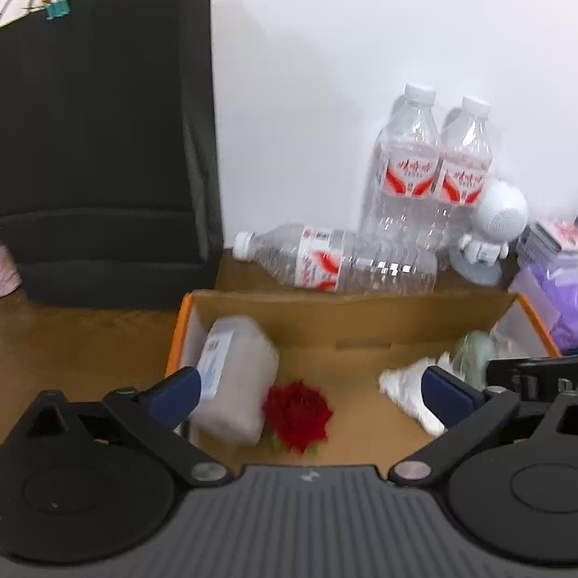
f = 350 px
The real width of the red flower at pixel (x=297, y=415) is roughly 5.0 cm.
Of the open cardboard box at pixel (x=351, y=317) and the frosted plastic jar at pixel (x=234, y=377), the lower depth value goes to the frosted plastic jar.
Measured point to point, the red flower at pixel (x=297, y=415) and the white astronaut speaker at pixel (x=496, y=223) are 31.4 cm apart.
Straight-line distance, the black paper bag at pixel (x=94, y=158) to the frosted plastic jar at pixel (x=234, y=377): 21.3 cm.
As far as I can tell, the red flower at pixel (x=297, y=415) is 25.2 cm from the camera.
